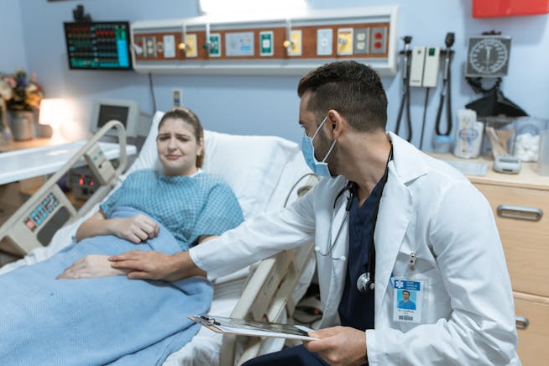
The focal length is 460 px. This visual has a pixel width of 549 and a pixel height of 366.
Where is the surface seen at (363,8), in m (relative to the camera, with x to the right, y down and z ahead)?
(0.41, -0.80, 2.12)

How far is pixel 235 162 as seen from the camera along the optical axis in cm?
218

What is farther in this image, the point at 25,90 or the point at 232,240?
the point at 25,90

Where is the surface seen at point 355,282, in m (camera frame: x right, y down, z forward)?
(0.22, 0.27, 1.27)

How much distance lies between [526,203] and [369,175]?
781 mm

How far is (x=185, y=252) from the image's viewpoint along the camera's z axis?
153 cm

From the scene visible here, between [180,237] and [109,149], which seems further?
[109,149]

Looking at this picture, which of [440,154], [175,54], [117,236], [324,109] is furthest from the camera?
[175,54]

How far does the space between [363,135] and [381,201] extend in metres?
0.17

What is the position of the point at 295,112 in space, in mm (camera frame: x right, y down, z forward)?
(110, -374, 2457)

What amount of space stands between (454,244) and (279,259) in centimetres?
70

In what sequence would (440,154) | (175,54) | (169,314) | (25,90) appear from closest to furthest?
(169,314) → (440,154) → (175,54) → (25,90)

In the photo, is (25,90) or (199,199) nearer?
(199,199)

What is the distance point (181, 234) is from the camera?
181cm

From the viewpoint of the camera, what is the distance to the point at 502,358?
1006mm

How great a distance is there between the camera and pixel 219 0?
7.96ft

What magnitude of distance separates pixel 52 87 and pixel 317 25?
6.97ft

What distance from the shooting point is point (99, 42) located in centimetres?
286

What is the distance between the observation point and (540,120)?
76.8 inches

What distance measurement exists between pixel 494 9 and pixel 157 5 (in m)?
1.82

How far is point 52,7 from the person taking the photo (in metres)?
3.14

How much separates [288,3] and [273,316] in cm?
153

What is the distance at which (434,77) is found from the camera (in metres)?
2.06
